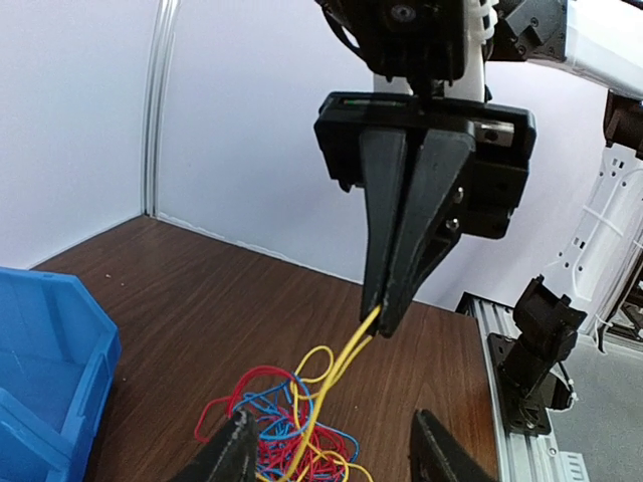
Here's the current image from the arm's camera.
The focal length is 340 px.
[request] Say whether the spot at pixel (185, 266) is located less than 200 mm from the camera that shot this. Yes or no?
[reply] No
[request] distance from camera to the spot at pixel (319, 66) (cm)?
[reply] Around 52.2 cm
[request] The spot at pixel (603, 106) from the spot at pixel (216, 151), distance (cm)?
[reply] Around 73.2 cm
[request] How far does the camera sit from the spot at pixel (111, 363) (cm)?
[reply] Around 26.9 cm
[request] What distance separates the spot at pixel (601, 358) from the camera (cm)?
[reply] Around 47.7 cm
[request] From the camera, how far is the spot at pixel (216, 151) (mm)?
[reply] Around 625 mm
